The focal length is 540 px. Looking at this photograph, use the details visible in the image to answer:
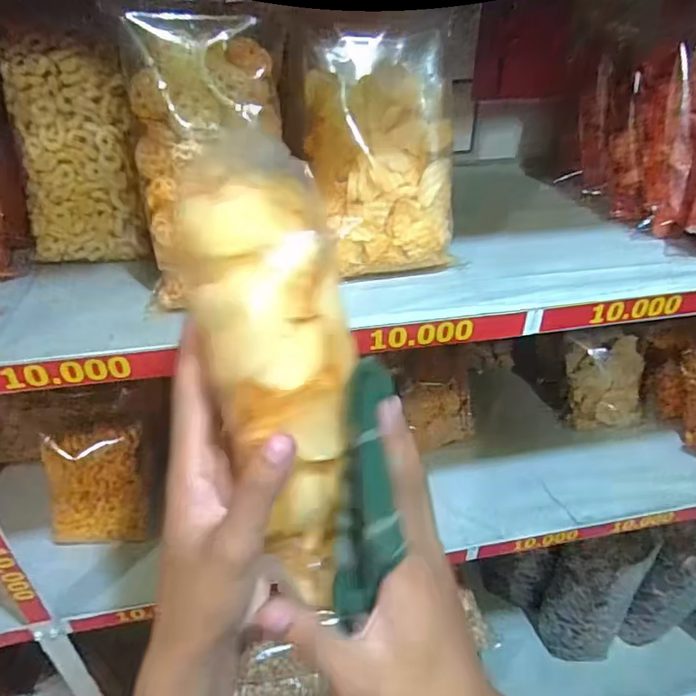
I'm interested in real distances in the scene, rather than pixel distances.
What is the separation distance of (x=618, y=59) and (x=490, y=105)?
0.178 metres

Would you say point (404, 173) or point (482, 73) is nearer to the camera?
point (404, 173)

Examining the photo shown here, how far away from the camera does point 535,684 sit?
1.168 meters

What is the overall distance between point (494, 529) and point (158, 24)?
0.655m

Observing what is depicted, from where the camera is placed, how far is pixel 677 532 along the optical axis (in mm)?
1046

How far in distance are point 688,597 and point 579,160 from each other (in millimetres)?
955

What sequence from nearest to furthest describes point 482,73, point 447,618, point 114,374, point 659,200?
point 447,618
point 114,374
point 659,200
point 482,73

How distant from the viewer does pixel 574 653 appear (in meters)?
1.195

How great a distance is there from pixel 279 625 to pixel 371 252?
343 millimetres

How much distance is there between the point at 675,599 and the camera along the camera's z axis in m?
1.136

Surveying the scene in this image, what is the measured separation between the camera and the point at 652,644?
120.6 cm

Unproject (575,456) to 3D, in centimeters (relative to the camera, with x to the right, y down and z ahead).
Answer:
(36.3, 17.3, 86.2)

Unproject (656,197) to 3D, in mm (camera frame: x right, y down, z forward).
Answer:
(346, -169, 609)

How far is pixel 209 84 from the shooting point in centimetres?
42.0

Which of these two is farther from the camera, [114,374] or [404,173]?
[404,173]

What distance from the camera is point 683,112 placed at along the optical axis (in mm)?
585

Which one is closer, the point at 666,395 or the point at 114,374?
the point at 114,374

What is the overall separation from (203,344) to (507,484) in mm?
617

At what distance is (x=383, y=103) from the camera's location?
19.10 inches

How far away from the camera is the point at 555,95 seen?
28.42 inches

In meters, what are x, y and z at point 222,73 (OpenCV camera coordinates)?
(-0.098, -0.215, 0.423)

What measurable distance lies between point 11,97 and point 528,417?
0.795 m

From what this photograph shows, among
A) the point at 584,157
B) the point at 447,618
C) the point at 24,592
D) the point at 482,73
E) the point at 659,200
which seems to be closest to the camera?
the point at 447,618
